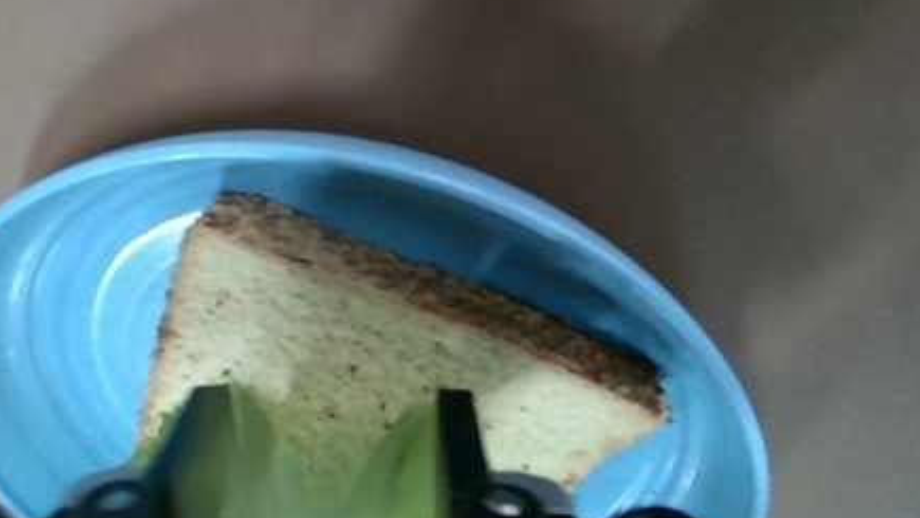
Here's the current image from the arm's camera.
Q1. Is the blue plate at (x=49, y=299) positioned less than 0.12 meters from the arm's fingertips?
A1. yes

